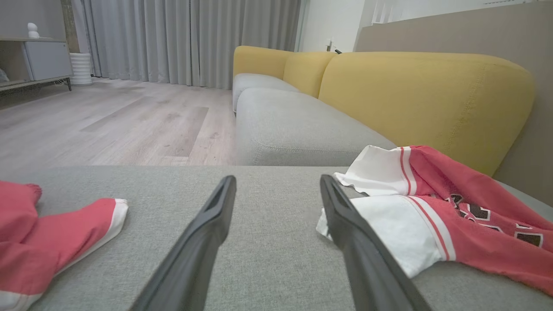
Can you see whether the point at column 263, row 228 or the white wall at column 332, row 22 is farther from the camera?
the white wall at column 332, row 22

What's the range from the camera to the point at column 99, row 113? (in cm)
163.4 cm

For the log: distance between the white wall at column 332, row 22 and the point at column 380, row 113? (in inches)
66.7 in

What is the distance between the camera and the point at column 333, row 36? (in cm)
207.2 cm

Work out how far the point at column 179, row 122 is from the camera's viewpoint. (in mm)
1699 mm

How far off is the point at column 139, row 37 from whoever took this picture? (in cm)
290.4 cm

